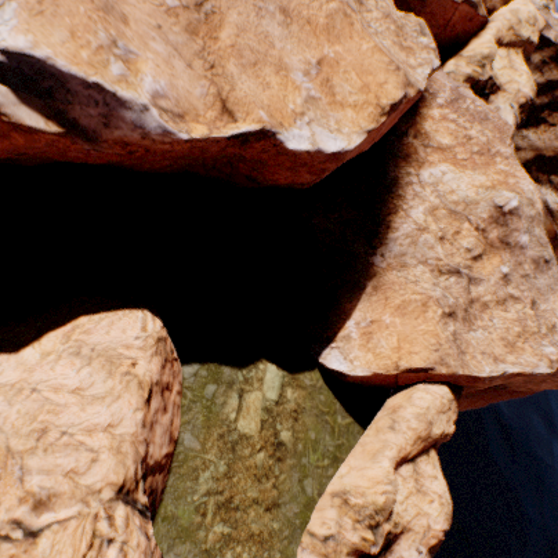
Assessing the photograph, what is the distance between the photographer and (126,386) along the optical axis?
50.6 ft

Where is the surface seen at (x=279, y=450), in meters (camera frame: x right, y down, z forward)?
(0.02, 9.15, 22.34)

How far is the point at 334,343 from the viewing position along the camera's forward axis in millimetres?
27517

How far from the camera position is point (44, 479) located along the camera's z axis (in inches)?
473

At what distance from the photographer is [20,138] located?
13666 millimetres

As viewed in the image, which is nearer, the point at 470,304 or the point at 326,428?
the point at 326,428

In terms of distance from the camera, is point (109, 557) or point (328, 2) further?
point (328, 2)

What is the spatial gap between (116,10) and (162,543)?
1974 cm

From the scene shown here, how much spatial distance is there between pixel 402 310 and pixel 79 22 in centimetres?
2244

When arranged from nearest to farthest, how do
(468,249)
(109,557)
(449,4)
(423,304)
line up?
(109,557) < (423,304) < (468,249) < (449,4)

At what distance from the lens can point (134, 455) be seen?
47.6 ft

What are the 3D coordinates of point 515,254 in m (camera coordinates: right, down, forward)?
(18.07, -1.57, 35.07)

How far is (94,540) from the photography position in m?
12.1

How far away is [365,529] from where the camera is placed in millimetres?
21315

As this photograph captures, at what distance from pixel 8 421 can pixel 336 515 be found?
53.6 ft

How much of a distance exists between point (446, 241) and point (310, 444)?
63.2 ft

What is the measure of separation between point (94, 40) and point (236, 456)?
687 inches

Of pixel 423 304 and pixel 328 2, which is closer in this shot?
pixel 328 2

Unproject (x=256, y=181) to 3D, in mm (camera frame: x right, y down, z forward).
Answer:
(-1288, -5100, 24893)

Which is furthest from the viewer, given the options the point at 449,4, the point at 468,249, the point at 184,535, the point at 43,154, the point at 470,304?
the point at 449,4

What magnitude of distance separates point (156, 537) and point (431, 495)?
16186 mm

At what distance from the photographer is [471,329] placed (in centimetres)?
3082

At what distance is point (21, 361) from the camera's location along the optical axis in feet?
47.1
